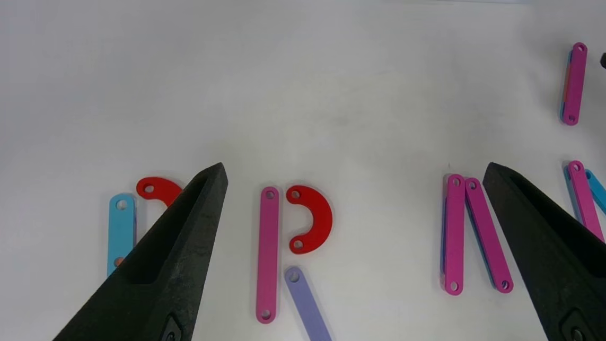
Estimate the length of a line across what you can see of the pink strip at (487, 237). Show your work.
Actual size ≈ 12.9 cm
Edge pixels: (468, 178), (506, 293)
Size in pixels = √((506 − 468)² + (293 − 178)²) = 121 px
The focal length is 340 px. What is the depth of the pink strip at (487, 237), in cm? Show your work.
Distance from the camera = focal length × actual size ÷ size in pixels = 340 × 12.9 ÷ 121 = 36.2 cm
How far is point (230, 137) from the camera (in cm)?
35.2
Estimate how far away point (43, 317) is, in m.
0.284
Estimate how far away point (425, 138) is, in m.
0.398
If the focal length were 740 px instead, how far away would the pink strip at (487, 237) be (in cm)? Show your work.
Distance from the camera = focal length × actual size ÷ size in pixels = 740 × 12.9 ÷ 121 = 78.9 cm
